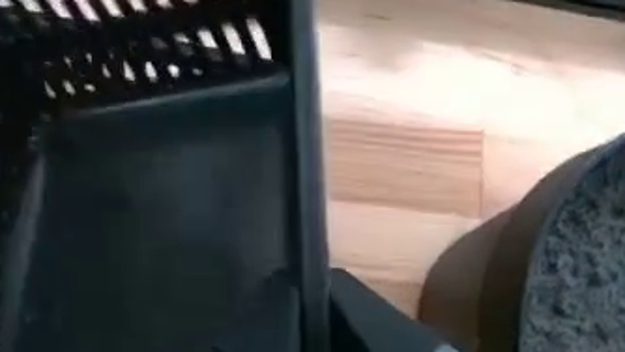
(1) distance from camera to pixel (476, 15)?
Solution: 27.5 centimetres.
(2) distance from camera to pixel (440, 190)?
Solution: 25.7 centimetres.
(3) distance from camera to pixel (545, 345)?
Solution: 16.4 centimetres.
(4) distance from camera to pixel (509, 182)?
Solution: 26.6 centimetres.
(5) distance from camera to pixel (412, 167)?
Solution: 25.5 centimetres.
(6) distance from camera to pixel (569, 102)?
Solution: 27.8 centimetres.
